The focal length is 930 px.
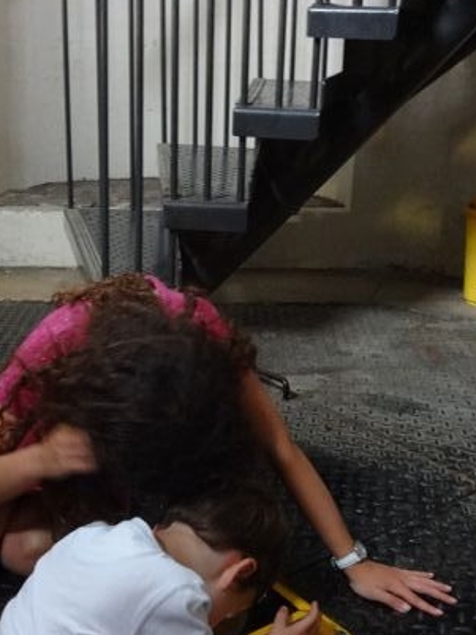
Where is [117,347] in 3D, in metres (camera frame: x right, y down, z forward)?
(-0.16, 0.04, 1.22)

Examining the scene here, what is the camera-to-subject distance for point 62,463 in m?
1.29

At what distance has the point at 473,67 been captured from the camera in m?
3.49

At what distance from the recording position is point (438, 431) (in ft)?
7.72

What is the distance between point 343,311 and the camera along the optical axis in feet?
10.9

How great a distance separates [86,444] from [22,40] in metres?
3.14

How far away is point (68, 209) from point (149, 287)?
1943mm

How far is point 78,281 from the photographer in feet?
11.8

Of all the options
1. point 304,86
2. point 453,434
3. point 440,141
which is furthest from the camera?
point 440,141

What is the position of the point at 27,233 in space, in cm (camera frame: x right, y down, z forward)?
(-83, -33, 367)

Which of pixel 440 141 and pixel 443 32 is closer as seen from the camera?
pixel 443 32

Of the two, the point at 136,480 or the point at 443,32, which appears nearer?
the point at 136,480

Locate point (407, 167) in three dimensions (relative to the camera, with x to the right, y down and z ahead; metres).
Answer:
(0.66, -0.59, 3.67)

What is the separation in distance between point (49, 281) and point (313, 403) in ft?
4.76

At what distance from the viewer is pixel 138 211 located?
8.03ft

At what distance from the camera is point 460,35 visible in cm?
233

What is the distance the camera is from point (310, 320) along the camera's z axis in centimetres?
320

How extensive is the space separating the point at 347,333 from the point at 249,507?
73.5 inches

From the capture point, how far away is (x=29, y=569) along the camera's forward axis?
1.65 meters

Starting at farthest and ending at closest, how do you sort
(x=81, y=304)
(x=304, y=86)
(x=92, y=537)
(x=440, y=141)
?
(x=440, y=141)
(x=304, y=86)
(x=81, y=304)
(x=92, y=537)

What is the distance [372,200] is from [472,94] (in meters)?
0.54

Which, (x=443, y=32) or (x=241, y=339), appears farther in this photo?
(x=443, y=32)

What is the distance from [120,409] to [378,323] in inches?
82.4
